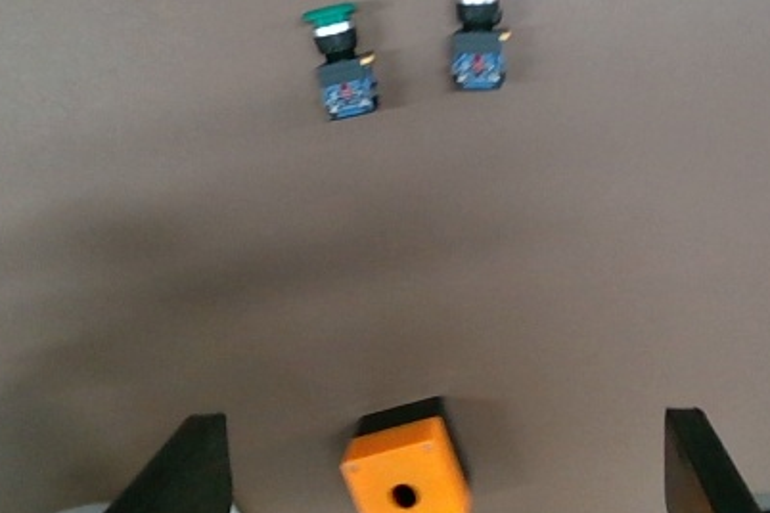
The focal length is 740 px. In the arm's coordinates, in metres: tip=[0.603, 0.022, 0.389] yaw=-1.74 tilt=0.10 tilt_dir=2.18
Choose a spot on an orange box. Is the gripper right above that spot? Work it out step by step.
Orange box: at (405, 475)
Going straight down, the gripper lands at: (516, 134)
Gap right in the picture ≈ -0.082 m
Gap up in the picture ≈ -0.247 m
Picture right, in the arm's axes = (cos(yaw), sin(yaw)) = (cos(-1.74), sin(-1.74)) = (-0.168, -0.986)
Picture up, in the arm's axes = (-sin(yaw), cos(yaw)) = (0.986, -0.168)
Move = gap right × picture right + gap up × picture up = -0.082 × (-0.168, -0.986) + (-0.247) × (0.986, -0.168) = (-0.230, 0.122) m
Goal = tip + move = (0.603, 0.022) + (-0.230, 0.122) = (0.373, 0.144) m
Distance to move = √((-0.230)² + 0.122²) = 0.260 m
Lined up (within 0.02 m)? 0.260 ≥ 0.02, so no
